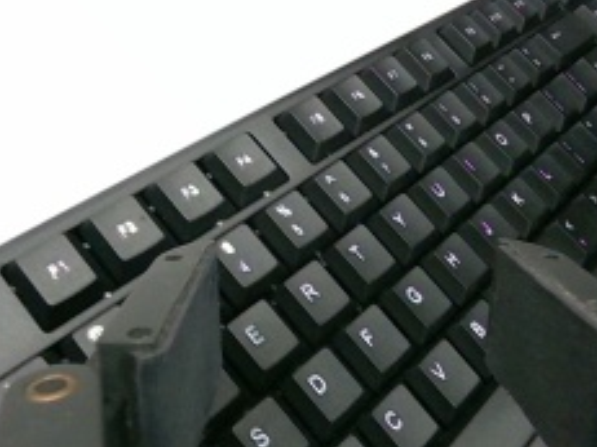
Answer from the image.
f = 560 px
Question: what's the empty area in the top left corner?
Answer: it's a plain white surface or background.

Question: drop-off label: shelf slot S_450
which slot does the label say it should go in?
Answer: slot S_450

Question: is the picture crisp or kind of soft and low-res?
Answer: it's kind of soft and low-res, though many of the bigger characters can still be read.

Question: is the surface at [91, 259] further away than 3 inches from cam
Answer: Yep

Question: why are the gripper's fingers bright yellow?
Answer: they aren't yellow, the gripper's fingers are dark grey or black.

